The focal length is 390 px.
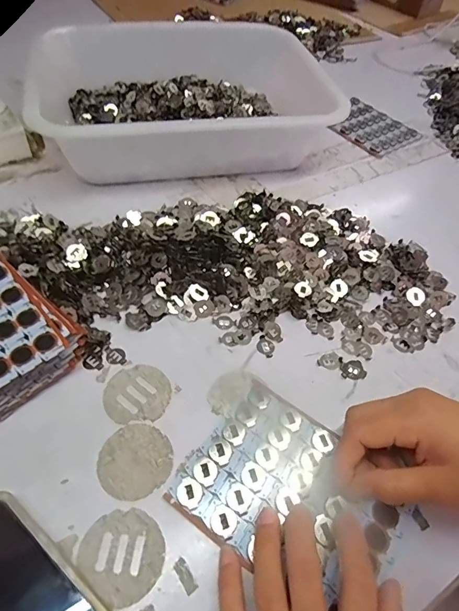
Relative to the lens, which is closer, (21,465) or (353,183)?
(21,465)

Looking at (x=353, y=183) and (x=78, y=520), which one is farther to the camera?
(x=353, y=183)

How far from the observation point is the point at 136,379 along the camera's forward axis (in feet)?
1.10

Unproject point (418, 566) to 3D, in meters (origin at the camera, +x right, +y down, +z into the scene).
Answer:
(0.129, 0.178, 0.268)

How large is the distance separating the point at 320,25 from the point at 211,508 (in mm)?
1006

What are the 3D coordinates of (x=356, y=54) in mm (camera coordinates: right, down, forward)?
(264, -522, 816)

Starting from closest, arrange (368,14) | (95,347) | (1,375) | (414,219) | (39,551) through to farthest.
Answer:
(39,551) → (1,375) → (95,347) → (414,219) → (368,14)

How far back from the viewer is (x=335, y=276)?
41.1cm

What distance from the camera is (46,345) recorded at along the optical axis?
302 millimetres

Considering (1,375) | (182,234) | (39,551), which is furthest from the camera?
(182,234)

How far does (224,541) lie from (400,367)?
214mm

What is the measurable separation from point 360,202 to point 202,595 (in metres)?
0.45

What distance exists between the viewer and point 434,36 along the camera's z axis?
935 mm

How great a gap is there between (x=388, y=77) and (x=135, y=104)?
20.59 inches

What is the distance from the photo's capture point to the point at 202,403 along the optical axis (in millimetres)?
327

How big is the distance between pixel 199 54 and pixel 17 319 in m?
0.56

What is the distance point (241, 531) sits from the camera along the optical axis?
0.880 ft

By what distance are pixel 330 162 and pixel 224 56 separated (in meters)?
0.28

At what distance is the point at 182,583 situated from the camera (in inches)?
9.85

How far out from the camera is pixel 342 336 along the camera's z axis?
0.38 m

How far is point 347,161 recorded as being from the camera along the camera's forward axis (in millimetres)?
572

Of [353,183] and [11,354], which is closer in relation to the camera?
[11,354]

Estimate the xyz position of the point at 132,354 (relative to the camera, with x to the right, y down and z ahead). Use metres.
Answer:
(-0.086, 0.044, 0.349)
